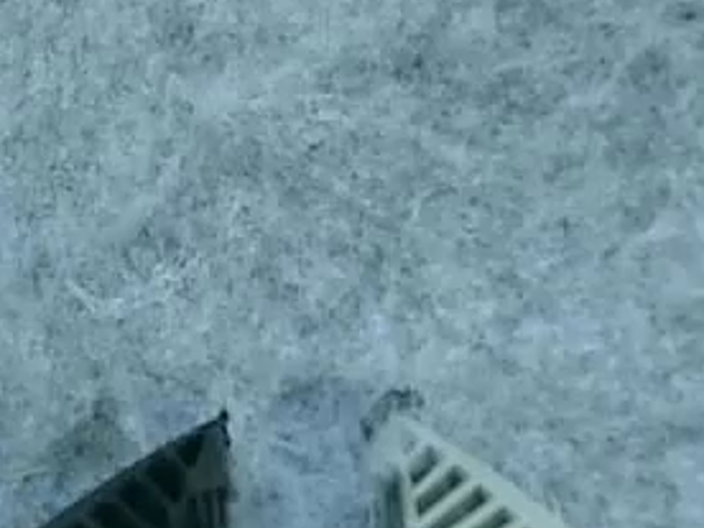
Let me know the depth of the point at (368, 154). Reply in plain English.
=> 12.9 centimetres or so.
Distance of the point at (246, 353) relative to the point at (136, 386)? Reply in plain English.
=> I get 1.5 centimetres.
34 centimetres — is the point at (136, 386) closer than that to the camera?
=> yes
